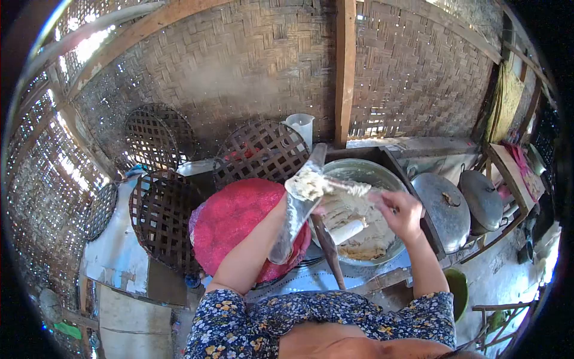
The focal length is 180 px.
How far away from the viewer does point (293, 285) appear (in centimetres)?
57.7

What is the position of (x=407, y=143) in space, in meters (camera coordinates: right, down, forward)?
(0.692, -0.214, 0.877)

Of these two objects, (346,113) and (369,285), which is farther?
(346,113)

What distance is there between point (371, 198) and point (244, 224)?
0.36m

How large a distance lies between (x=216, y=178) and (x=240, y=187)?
7.20 inches

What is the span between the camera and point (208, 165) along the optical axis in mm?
863

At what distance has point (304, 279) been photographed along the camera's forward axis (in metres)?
0.59

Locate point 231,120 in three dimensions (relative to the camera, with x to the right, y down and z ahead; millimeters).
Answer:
(-246, -262, 754)

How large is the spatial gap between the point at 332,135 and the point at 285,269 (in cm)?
66.2

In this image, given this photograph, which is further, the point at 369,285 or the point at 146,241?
the point at 369,285

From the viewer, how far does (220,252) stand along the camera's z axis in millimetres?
464

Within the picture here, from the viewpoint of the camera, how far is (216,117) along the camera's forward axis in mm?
726

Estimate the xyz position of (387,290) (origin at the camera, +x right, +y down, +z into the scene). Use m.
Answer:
(0.755, 0.822, 1.046)

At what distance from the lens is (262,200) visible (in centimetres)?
57.0

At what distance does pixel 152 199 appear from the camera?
519 millimetres

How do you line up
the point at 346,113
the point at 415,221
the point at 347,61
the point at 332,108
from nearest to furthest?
1. the point at 415,221
2. the point at 347,61
3. the point at 346,113
4. the point at 332,108

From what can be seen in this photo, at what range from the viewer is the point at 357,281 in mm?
555

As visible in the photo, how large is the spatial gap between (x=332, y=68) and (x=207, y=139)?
0.66 metres

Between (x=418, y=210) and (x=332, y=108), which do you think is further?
(x=332, y=108)

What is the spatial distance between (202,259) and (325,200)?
479 millimetres

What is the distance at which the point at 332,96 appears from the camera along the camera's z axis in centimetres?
70.7

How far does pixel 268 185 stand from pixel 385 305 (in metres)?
1.26

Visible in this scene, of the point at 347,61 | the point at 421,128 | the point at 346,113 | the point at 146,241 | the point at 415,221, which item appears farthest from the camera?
the point at 421,128
